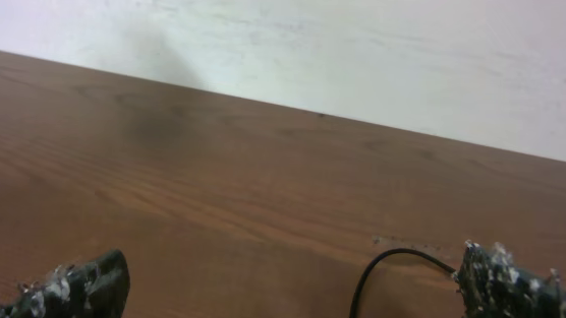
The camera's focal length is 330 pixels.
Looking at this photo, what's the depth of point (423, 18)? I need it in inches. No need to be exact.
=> 20 in.
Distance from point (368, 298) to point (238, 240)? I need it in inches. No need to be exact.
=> 5 in.
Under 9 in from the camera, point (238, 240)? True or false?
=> False.
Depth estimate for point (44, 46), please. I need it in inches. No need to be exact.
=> 27 in.
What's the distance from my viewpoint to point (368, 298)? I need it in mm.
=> 284 mm.
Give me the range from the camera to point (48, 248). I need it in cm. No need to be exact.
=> 30 cm.
